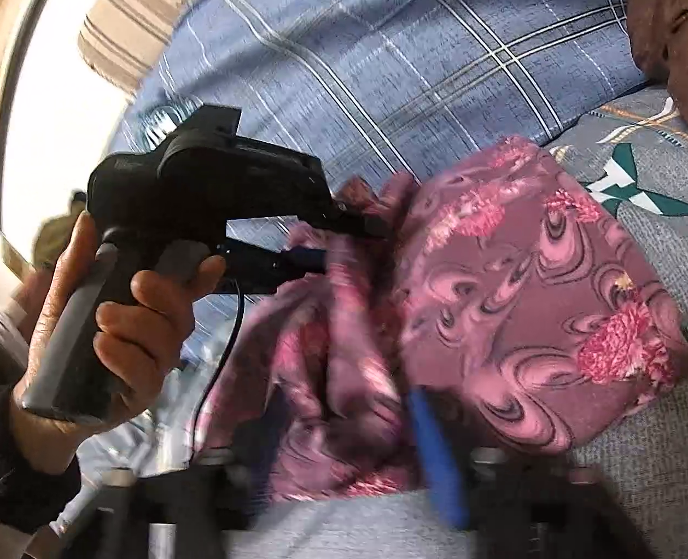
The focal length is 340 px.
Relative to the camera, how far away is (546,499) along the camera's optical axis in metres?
0.054

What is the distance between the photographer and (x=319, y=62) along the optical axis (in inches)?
12.04

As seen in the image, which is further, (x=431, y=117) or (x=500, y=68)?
(x=431, y=117)

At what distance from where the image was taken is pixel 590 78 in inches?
7.87

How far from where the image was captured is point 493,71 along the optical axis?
0.241 meters

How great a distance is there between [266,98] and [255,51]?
0.207 feet

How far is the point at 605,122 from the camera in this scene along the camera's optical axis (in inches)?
7.27

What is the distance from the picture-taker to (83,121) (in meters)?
0.687

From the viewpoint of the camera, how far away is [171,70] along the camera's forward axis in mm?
372

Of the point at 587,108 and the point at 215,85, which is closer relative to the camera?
the point at 587,108

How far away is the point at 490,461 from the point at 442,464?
13mm

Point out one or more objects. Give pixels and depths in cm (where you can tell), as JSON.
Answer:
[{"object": "blue plaid pillow", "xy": [421, 39], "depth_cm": 25.5}, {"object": "floral garment", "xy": [529, 312]}]

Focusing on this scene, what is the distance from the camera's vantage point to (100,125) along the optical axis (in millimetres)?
691

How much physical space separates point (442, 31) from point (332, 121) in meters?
0.149

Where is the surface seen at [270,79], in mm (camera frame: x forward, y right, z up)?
(334, -83, 233)

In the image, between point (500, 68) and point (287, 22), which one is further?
point (287, 22)

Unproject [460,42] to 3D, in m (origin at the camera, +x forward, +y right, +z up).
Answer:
(0.241, 0.106, 0.220)

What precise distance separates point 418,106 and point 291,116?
142 millimetres
